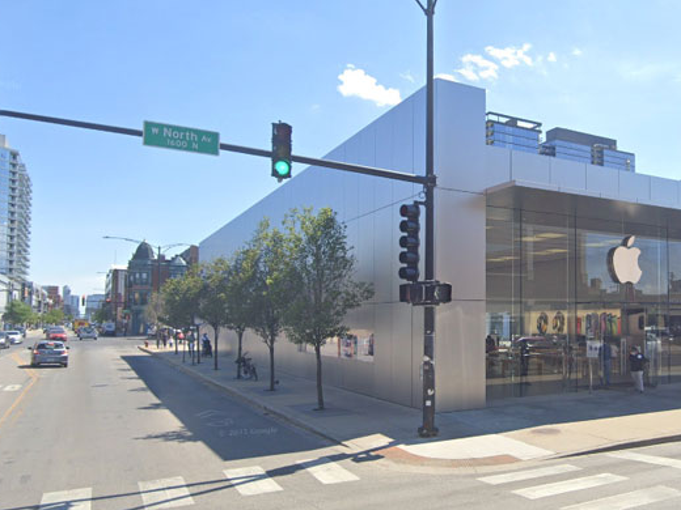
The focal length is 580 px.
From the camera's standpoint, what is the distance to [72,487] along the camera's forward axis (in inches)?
365

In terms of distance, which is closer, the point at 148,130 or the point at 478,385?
the point at 148,130

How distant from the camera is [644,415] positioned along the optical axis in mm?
14927

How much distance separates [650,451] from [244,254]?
55.3 ft

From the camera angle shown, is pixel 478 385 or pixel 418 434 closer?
pixel 418 434

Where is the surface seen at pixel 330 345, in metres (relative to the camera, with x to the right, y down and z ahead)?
(-0.37, 3.55, 22.67)

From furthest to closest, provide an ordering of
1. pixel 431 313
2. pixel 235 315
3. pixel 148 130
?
pixel 235 315 → pixel 431 313 → pixel 148 130

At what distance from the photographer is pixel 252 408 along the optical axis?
710 inches

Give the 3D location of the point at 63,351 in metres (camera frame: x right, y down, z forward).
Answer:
(-15.54, 5.41, 33.48)

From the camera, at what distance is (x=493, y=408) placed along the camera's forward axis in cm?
1600

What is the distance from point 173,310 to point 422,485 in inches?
1133

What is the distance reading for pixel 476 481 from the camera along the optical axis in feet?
31.0

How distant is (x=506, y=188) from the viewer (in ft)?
51.0

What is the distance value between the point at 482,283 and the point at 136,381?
1692 centimetres

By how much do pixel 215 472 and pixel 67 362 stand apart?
1107 inches

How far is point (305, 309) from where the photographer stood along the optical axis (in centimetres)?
1647

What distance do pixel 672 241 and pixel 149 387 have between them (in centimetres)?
2183

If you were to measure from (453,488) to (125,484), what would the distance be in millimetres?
5210

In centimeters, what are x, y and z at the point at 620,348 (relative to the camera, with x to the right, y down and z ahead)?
(1036, 347, 2094)

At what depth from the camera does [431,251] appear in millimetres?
12659

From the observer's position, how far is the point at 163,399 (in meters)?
20.0

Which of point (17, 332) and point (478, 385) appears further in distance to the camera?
point (17, 332)

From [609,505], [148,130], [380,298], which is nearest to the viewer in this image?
[609,505]
